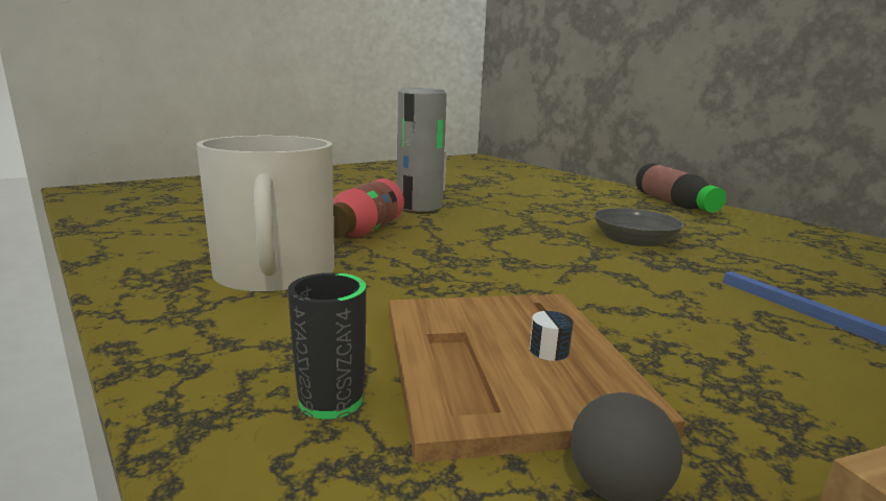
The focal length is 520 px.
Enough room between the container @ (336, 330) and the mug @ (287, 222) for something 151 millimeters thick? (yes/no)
no

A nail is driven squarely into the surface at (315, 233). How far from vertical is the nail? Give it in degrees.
89

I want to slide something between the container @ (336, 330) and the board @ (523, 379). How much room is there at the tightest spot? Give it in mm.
19

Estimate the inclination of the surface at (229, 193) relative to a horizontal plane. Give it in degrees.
89

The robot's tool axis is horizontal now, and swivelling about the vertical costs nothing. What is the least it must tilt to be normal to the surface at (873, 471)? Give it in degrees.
90

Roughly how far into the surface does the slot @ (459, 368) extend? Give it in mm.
6

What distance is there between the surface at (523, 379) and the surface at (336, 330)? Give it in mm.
96

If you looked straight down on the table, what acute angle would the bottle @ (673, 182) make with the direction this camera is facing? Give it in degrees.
14

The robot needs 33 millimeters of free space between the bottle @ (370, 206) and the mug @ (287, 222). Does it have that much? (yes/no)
no

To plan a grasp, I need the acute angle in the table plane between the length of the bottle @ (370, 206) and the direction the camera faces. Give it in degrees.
21

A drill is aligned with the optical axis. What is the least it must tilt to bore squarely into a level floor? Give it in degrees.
71

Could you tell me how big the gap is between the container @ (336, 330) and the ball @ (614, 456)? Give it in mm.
96

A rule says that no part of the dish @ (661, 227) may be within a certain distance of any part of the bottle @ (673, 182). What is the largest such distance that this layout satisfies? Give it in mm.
101

